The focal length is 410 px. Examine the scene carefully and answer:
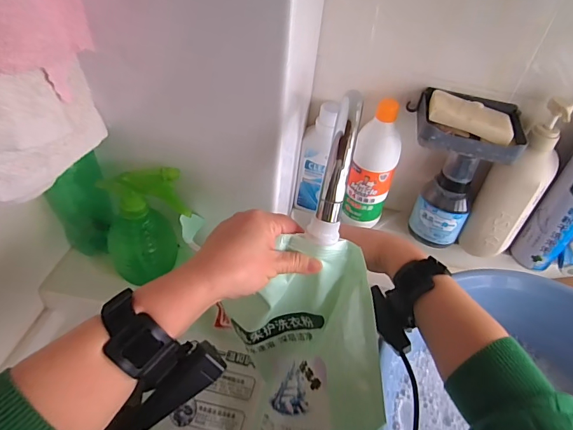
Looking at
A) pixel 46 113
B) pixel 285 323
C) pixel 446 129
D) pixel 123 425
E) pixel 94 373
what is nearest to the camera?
pixel 94 373

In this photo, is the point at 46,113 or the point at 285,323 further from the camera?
the point at 285,323

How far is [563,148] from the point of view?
0.523 metres

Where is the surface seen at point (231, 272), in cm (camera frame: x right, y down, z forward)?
(-4.2, 4.4, 33.1)

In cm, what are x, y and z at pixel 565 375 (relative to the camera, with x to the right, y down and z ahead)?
(36.8, 21.1, 52.6)

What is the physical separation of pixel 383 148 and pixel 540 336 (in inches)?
13.13

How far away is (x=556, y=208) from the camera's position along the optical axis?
0.554 meters

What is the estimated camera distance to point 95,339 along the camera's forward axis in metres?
0.299

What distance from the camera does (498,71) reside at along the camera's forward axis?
0.496 metres

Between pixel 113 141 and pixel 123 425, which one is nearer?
pixel 113 141

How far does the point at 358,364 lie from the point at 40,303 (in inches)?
16.33

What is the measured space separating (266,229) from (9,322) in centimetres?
33.9

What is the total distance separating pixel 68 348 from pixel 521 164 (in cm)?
52.4

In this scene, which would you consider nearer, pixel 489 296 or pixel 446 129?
pixel 446 129

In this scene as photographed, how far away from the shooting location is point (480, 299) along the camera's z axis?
59.2cm

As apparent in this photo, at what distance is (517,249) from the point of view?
2.052 ft

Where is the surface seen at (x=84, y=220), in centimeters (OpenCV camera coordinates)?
(-26.2, 0.6, 56.6)

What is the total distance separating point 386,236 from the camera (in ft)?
1.461

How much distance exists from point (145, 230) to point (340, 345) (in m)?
0.274

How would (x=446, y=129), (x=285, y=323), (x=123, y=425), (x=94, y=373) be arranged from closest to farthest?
(x=94, y=373) < (x=285, y=323) < (x=446, y=129) < (x=123, y=425)

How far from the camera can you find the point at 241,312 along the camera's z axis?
1.497ft

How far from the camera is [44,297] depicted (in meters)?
0.566

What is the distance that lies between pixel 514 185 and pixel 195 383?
45.5cm
